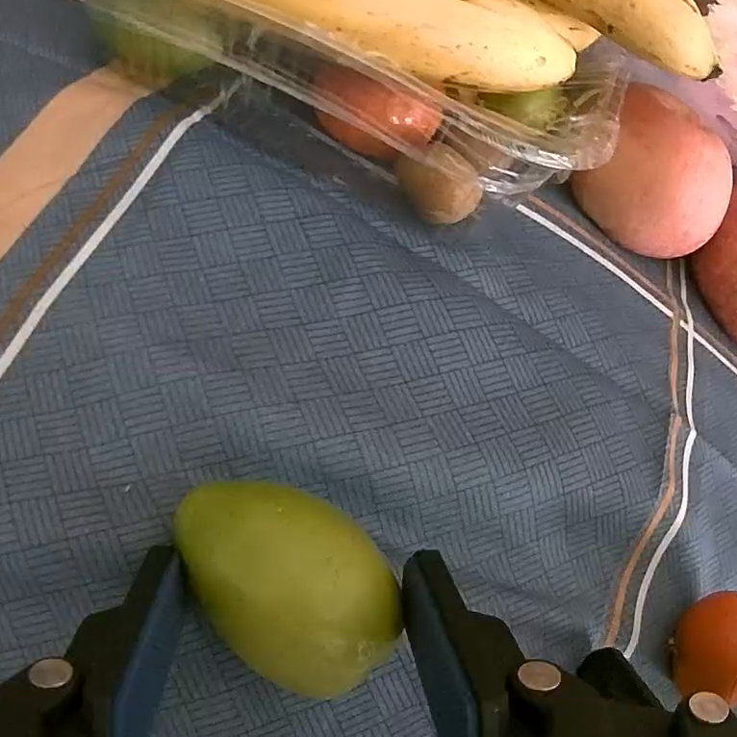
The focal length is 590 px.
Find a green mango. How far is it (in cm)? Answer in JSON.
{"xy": [287, 586], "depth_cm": 10.2}
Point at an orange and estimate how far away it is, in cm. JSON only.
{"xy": [722, 643], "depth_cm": 13.1}
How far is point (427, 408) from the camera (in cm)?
16.0
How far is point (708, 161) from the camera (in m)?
0.17
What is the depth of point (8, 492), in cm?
12.8
